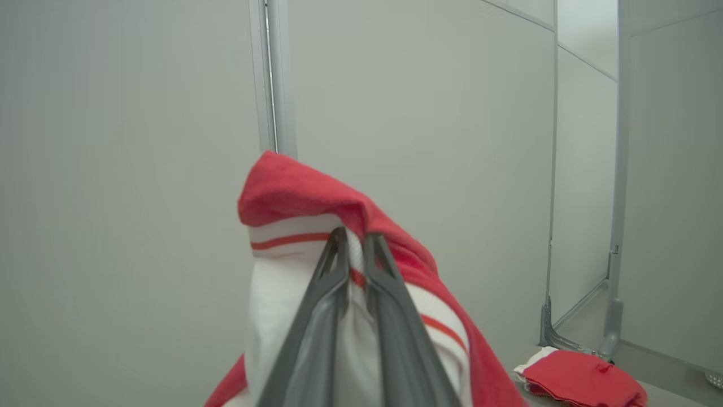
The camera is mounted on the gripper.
Q: Is it the spot at (556,388) or the spot at (208,336) that's farther from the camera?
Options: the spot at (556,388) | the spot at (208,336)
A: the spot at (208,336)
Q: Is it the spot at (112,120) or the spot at (209,100) that's farther from the camera?
Options: the spot at (209,100) | the spot at (112,120)
A: the spot at (209,100)
Q: quick q: the spot at (199,226) under 0.21 m from the cam?
Options: Yes | No
A: No
